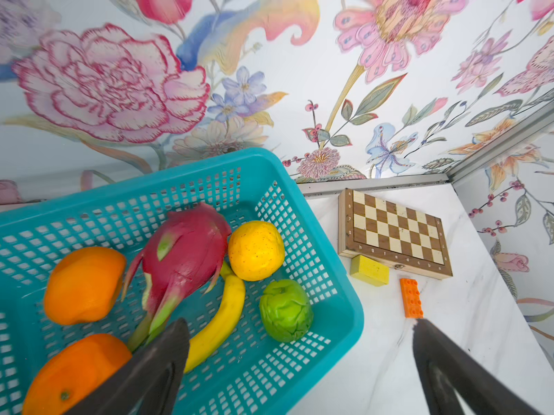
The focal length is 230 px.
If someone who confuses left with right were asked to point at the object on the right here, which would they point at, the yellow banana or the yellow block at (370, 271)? the yellow banana
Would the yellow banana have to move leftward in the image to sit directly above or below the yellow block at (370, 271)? no
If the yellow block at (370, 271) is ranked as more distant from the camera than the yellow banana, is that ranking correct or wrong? correct
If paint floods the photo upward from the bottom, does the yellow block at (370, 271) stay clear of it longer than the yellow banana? yes
